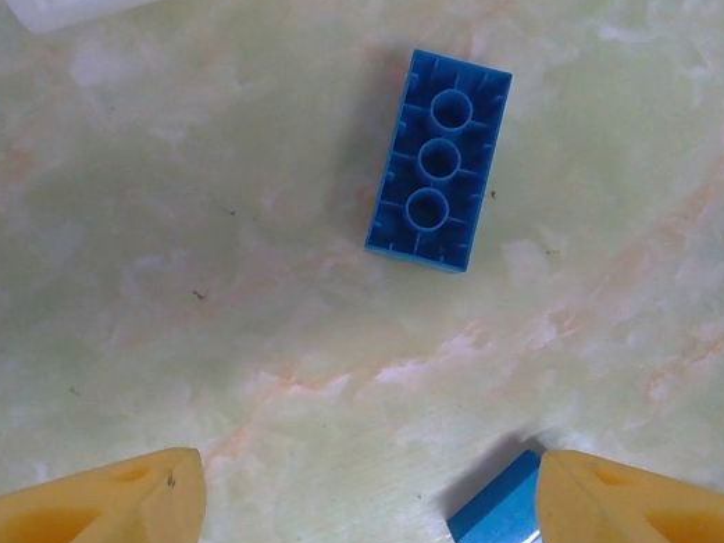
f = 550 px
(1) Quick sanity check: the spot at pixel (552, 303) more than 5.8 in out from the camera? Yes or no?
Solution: yes
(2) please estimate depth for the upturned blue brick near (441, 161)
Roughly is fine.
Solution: 17 cm
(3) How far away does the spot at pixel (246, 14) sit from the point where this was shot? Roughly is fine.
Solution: 19 cm
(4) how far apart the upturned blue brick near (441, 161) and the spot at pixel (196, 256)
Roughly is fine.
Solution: 9 cm
